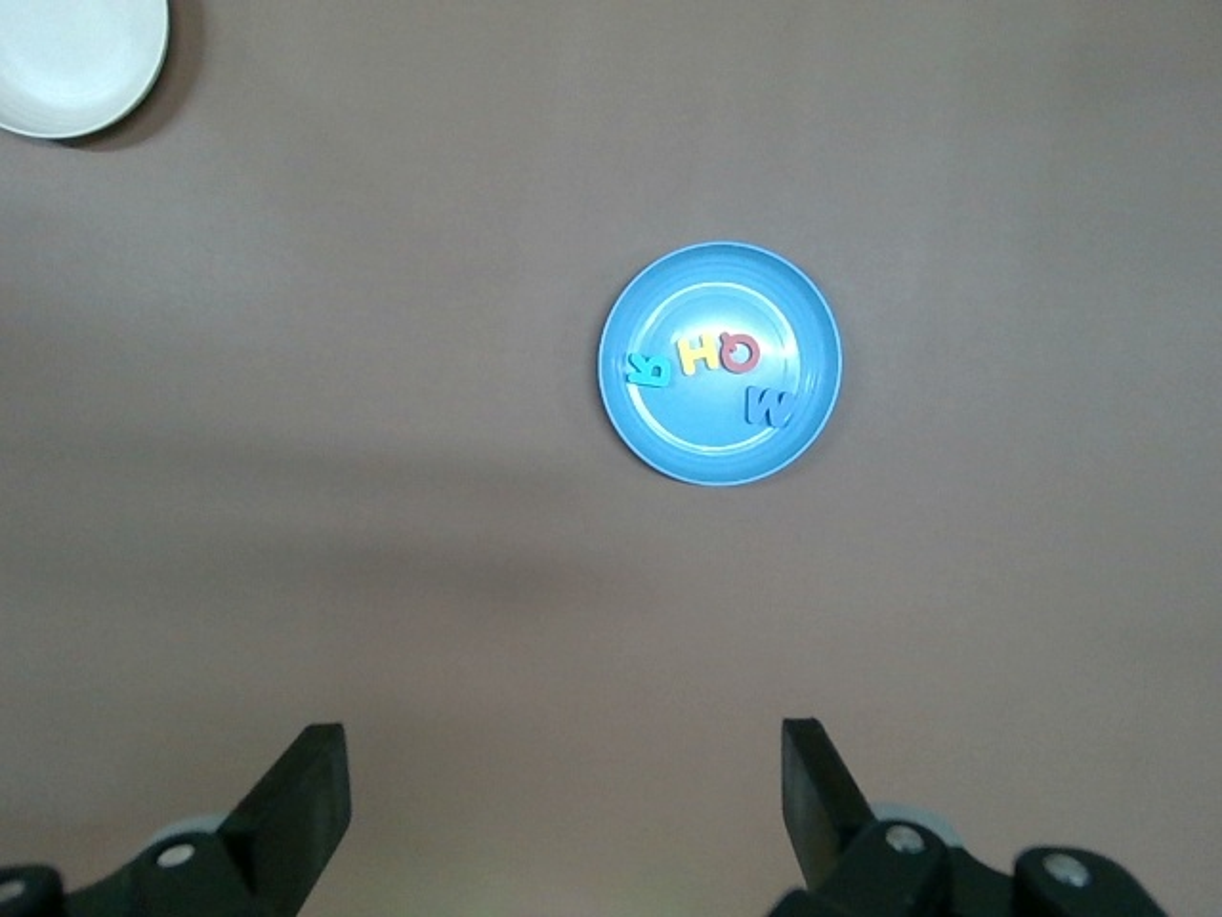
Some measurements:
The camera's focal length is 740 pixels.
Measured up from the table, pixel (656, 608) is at 0 mm.
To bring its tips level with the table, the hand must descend 475 mm.
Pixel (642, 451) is 20 mm above the table.
